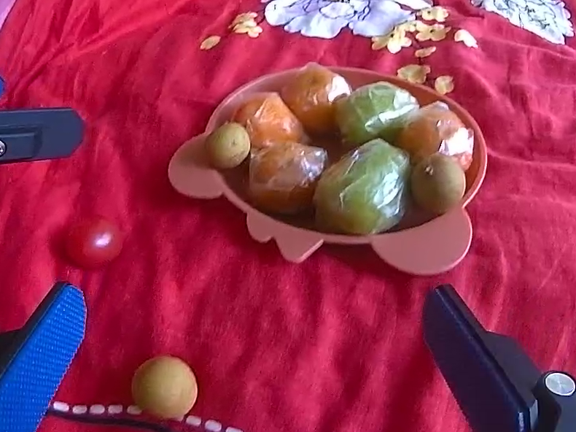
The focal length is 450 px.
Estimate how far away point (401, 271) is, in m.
0.181
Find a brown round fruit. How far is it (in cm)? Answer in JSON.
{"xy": [438, 179], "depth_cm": 18.2}
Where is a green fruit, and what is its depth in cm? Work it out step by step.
Position in the image: (361, 196)
Opposite edges: (357, 234), (365, 144)
Apparent size = sqrt((365 - 357)^2 + (234 - 144)^2) = 90 px
True size ≈ 4.0 cm
Distance = focal length * true size / apparent size = 450 * 4.0 / 90 = 20.0 cm
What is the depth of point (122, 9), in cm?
40.3
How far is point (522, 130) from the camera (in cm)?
23.4
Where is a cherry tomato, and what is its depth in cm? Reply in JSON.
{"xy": [94, 242], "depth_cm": 20.9}
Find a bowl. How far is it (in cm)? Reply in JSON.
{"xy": [422, 246], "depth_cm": 18.0}
